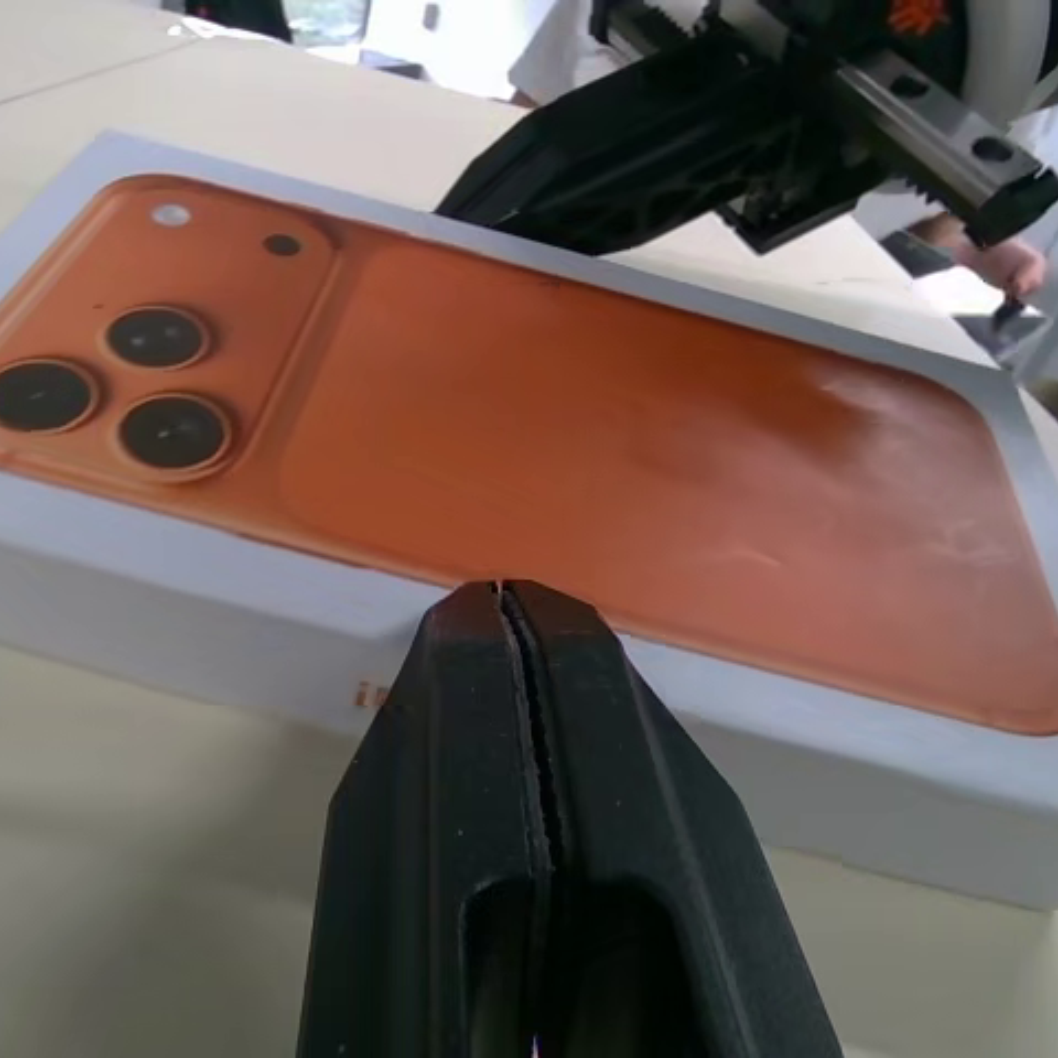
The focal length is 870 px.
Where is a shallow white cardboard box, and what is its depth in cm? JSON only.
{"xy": [170, 605], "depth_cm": 10.2}
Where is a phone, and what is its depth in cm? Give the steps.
Location: (274, 373)
Opposite edges: (3, 302), (1038, 568)
Size in the image = √((1038 - 3)² + (568 - 302)²) = 1069 px
Physical size ≈ 15.4 cm
Depth = focal length × physical size / size in the image = 870 × 15.4 / 1069 = 12.5 cm
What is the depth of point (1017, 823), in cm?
10.3
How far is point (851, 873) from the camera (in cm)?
12.4
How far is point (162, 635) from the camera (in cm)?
10.8
